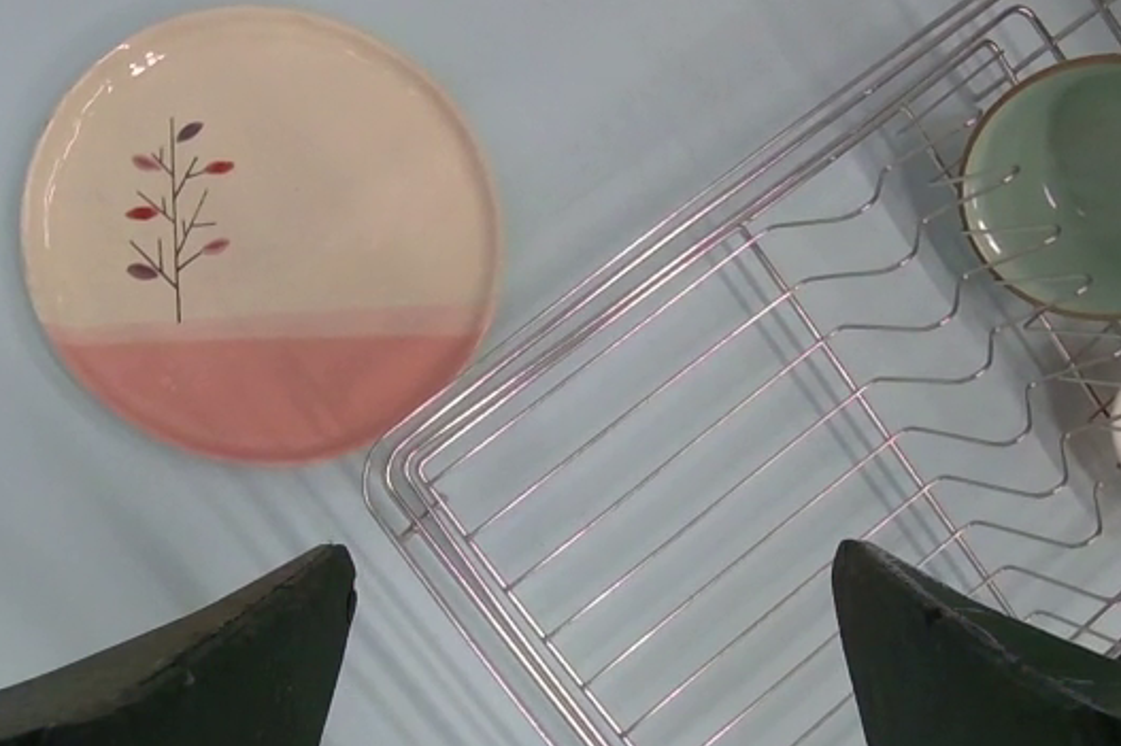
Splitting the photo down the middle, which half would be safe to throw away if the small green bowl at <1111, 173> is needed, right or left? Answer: left
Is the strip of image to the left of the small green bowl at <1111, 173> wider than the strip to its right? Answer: yes
